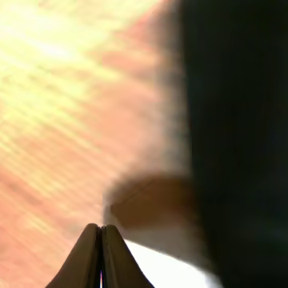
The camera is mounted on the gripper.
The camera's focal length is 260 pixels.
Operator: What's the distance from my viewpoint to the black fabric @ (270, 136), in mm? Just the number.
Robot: 79
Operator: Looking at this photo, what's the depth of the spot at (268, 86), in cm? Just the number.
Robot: 7.6
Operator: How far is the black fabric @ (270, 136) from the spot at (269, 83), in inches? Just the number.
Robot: 0.6
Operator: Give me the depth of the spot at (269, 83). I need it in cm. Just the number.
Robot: 7.6
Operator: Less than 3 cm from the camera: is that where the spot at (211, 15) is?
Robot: No.
